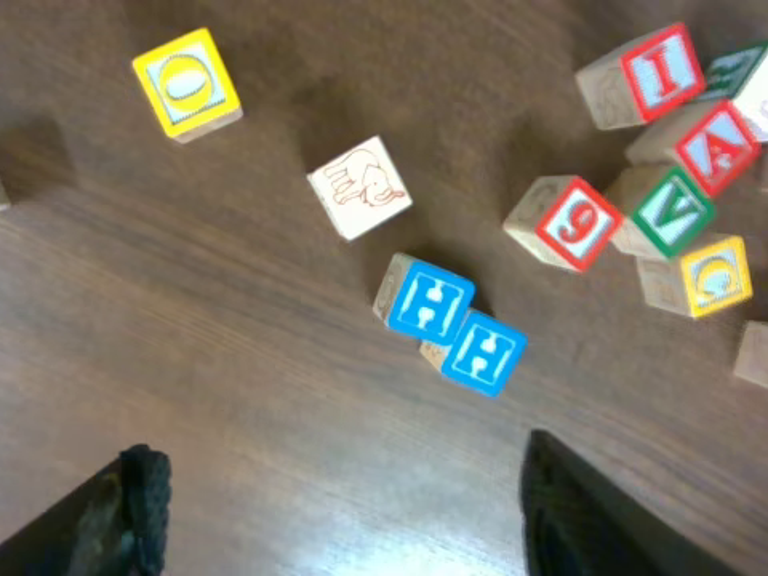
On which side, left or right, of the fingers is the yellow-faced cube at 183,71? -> To bring the tool in line with the yellow-faced cube at 183,71, nudge it left.
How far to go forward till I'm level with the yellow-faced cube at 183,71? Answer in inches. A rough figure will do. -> The axial distance from the jaws to the yellow-faced cube at 183,71 is 5 inches.
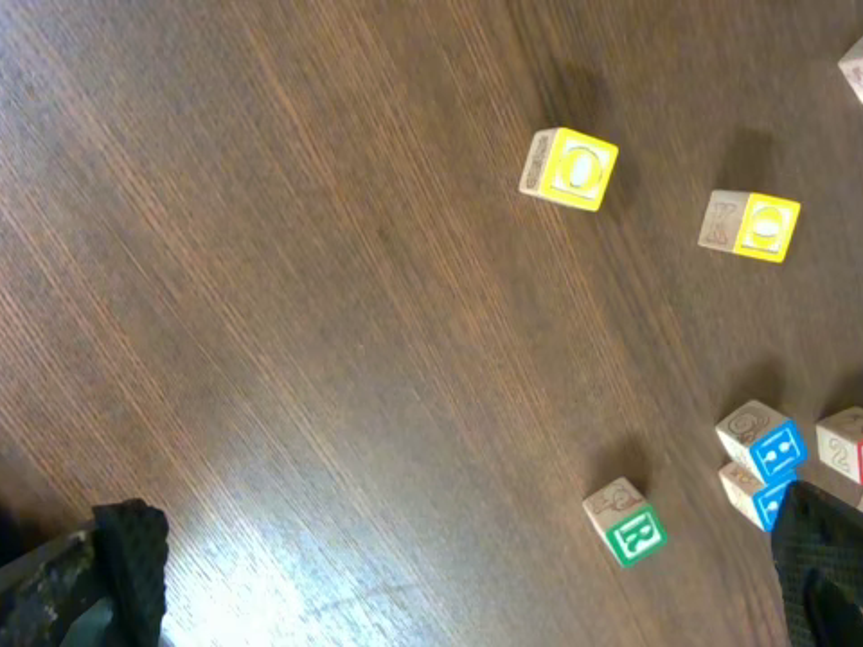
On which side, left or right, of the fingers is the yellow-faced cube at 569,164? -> To bring the tool in line with the yellow-faced cube at 569,164, nudge it right.
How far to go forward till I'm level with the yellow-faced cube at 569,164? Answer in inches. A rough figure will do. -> The axial distance from the jaws to the yellow-faced cube at 569,164 is 8 inches.
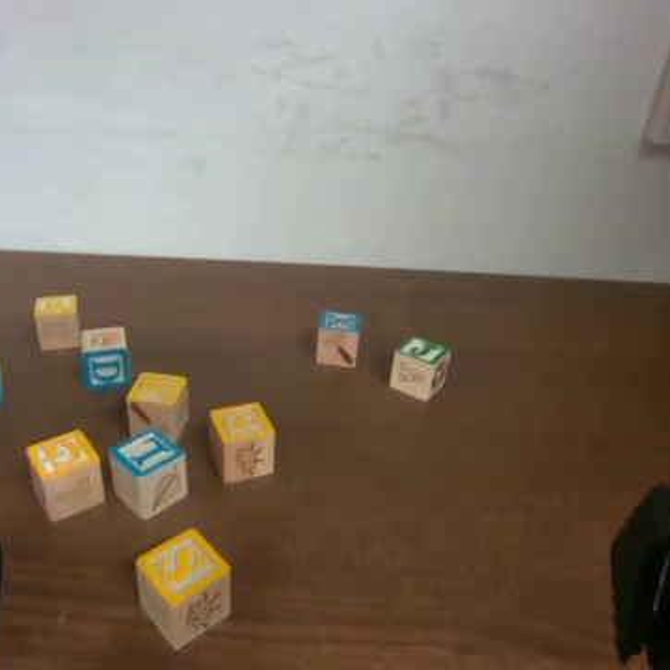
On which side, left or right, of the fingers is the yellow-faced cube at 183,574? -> To bring the tool in line with the yellow-faced cube at 183,574, nudge it left.
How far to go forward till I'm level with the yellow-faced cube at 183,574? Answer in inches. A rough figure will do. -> The axial distance from the jaws to the yellow-faced cube at 183,574 is 5 inches.
